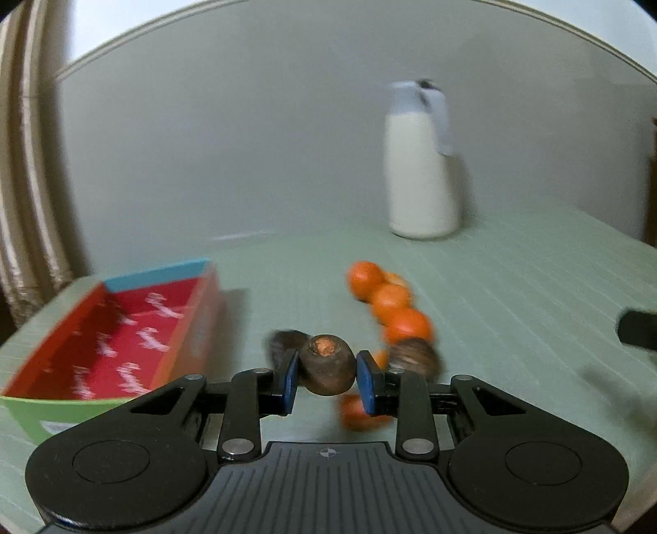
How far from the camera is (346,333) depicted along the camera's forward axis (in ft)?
0.966

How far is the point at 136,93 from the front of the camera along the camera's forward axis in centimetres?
48.2

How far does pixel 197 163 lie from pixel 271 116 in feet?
0.592

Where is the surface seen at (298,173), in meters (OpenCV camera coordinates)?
(-0.058, -0.218, 0.585)

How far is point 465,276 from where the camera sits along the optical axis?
0.374 m

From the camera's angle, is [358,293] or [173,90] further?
[173,90]

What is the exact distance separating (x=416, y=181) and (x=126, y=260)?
0.666m

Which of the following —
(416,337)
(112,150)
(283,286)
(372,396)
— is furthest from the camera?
(112,150)

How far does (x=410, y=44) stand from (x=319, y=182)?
1.212 ft

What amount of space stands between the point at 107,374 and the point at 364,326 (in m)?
0.275

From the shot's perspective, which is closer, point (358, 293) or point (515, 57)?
point (358, 293)

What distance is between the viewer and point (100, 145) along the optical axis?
20.43 inches

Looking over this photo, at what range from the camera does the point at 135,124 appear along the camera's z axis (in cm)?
51.3

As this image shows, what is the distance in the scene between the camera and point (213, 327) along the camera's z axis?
12.73 inches

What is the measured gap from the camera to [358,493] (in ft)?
0.155

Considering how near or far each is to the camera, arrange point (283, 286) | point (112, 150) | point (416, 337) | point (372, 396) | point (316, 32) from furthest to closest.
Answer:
point (112, 150)
point (316, 32)
point (283, 286)
point (416, 337)
point (372, 396)

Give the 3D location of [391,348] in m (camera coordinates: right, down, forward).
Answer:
(0.045, 0.046, 0.213)

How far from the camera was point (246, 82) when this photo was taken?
1.651 ft

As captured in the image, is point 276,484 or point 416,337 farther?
point 416,337

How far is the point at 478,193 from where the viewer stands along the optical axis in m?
0.609

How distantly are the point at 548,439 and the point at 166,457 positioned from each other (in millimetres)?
87

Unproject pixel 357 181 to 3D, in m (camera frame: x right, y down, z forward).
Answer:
(0.060, -0.205, 0.595)

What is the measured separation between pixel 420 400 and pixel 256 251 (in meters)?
0.517
